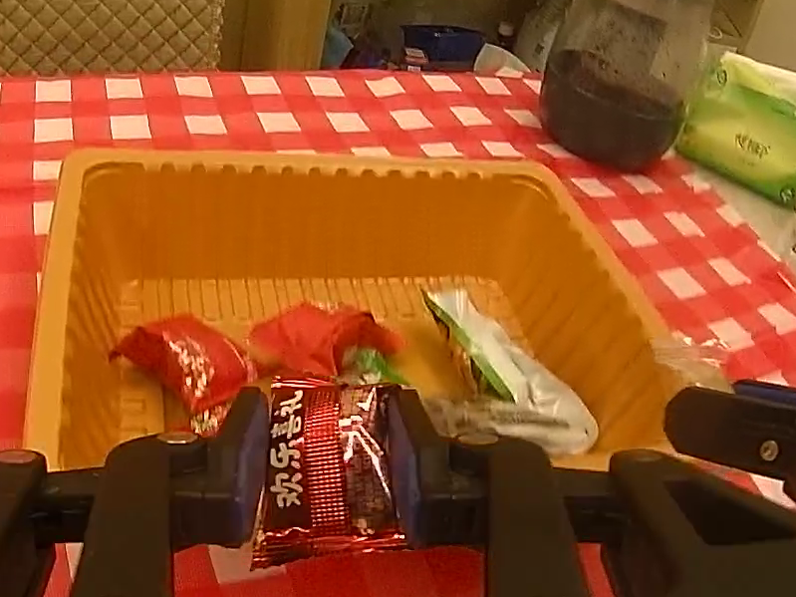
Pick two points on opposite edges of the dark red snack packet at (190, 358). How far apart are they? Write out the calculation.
Real size ≈ 3.5 cm
Endpoints: (165, 388), (216, 329)
Size in the image = √((216 − 165)² + (388 − 329)²) = 78 px
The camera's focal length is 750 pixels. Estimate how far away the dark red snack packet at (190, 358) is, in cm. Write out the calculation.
Depth = focal length × real size ÷ size in the image = 750 × 3.5 ÷ 78 = 33.7 cm
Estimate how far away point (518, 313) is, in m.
0.415
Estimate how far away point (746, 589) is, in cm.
5.7
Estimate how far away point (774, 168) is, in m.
0.598
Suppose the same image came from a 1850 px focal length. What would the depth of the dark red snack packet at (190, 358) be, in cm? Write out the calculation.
Depth = focal length × real size ÷ size in the image = 1850 × 3.5 ÷ 78 = 83.0 cm
